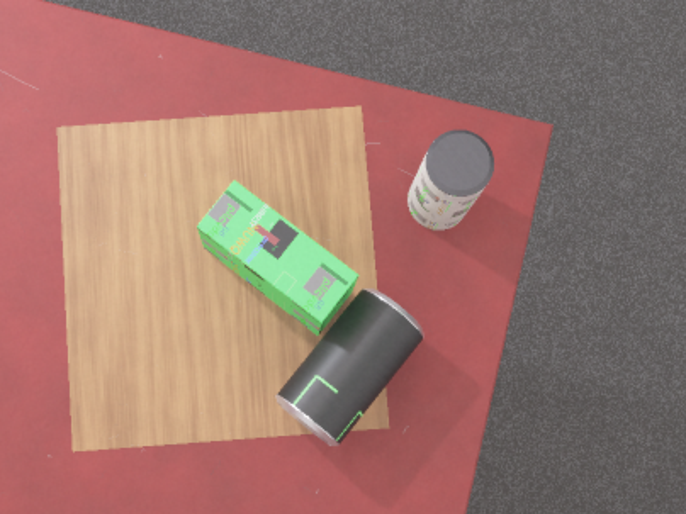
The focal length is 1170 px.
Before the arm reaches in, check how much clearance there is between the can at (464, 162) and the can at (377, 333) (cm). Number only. 7.8
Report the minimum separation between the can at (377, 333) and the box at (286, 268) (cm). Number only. 0.5
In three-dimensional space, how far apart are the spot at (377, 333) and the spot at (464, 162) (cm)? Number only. 15.4
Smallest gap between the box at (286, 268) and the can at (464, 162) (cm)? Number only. 8.4
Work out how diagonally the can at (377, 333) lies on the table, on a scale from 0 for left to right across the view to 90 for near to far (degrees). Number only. 52
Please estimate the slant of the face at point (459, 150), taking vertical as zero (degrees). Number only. 90
